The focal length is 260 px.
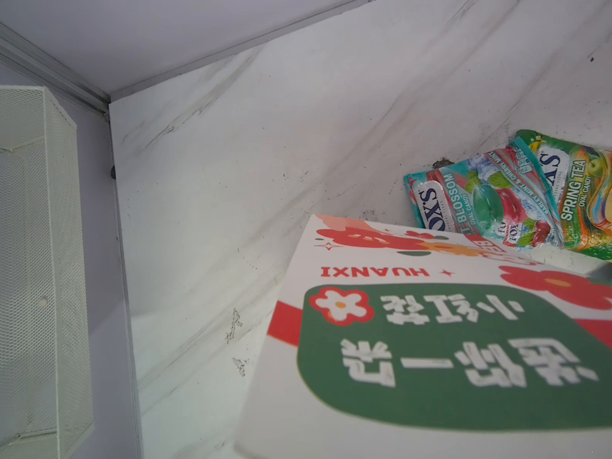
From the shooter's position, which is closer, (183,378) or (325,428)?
(325,428)

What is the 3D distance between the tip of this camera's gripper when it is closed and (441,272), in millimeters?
70

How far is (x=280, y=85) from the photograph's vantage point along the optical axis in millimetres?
419

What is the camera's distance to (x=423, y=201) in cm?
33.7

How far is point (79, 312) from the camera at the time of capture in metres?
0.270

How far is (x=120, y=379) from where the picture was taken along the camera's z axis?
1.342ft

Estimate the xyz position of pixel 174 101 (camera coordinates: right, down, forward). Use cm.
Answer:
(-22.9, -21.0, 45.8)

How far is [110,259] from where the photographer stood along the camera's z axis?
0.439 meters

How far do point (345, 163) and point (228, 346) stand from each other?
30.8 cm

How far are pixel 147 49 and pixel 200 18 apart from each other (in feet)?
0.358

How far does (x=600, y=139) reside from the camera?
1.044 ft

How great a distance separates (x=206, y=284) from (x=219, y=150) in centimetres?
20.2

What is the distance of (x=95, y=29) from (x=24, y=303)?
375mm

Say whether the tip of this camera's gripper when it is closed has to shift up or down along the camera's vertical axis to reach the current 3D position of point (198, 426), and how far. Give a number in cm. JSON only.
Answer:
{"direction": "down", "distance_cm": 22.0}

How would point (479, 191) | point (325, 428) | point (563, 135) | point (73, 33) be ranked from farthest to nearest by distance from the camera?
point (73, 33), point (563, 135), point (479, 191), point (325, 428)

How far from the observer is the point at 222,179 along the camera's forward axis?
1.388 feet

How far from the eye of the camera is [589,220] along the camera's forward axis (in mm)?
287

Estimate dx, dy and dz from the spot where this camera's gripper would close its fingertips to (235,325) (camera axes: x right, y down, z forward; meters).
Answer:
(-0.108, 0.084, 0.298)

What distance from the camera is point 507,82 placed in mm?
348

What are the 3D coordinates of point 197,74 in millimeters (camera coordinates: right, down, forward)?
(-189, -253, 455)

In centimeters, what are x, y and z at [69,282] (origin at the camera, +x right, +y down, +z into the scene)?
(-22.9, 4.8, 25.9)

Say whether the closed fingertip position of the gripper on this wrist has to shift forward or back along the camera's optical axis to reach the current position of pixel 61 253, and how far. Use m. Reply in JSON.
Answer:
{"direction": "forward", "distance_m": 0.158}

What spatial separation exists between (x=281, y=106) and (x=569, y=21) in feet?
1.363

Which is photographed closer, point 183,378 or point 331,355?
point 331,355

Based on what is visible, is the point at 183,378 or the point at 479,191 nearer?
the point at 479,191

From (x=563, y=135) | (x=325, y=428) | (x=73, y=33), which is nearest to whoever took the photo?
(x=325, y=428)

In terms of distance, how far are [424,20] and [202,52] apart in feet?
1.220
